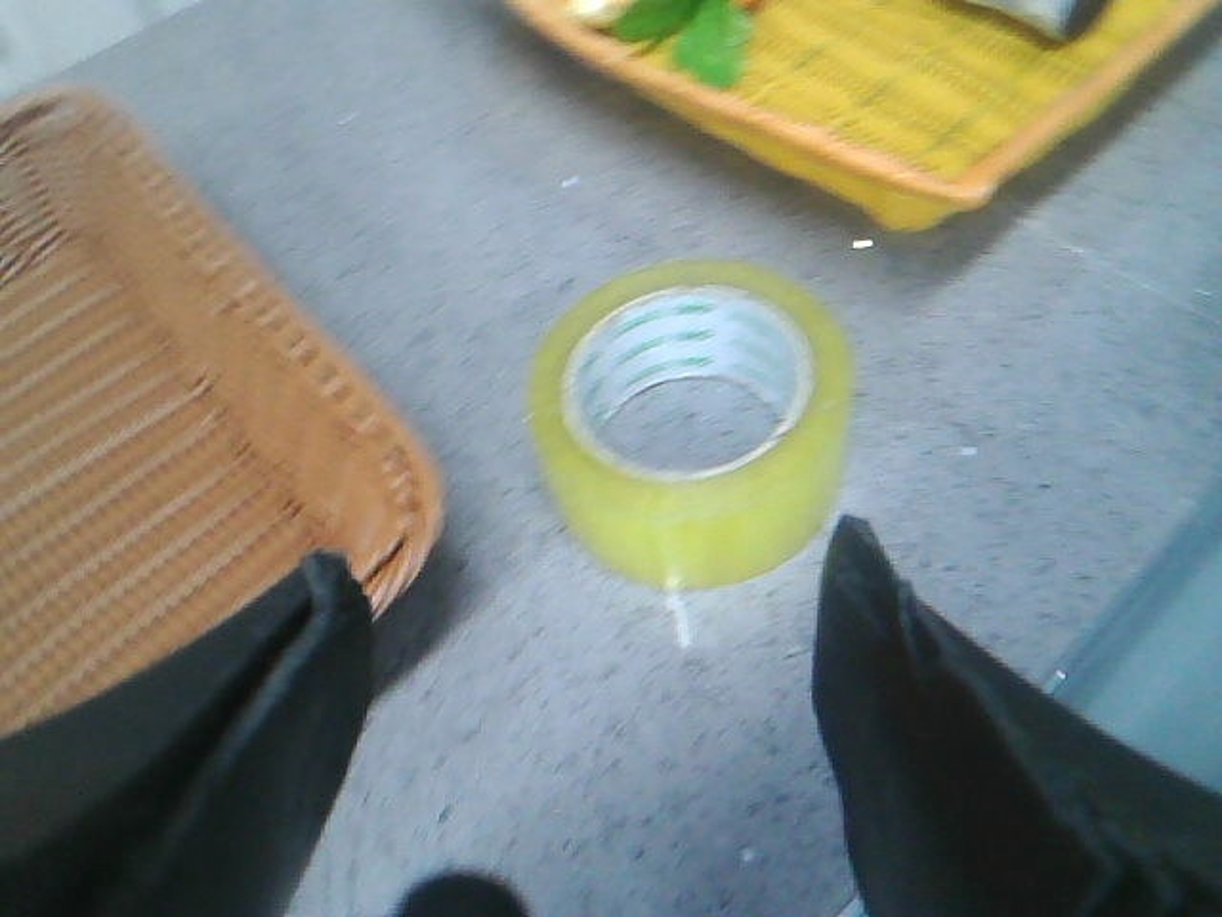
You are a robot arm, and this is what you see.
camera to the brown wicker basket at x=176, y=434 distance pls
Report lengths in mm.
The camera is 379 mm from the brown wicker basket at x=176, y=434.
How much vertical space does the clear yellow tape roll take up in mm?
It stands 48 mm high.
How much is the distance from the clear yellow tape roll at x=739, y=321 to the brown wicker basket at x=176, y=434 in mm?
Just about 229 mm.
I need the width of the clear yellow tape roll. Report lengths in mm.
Close to 102 mm.
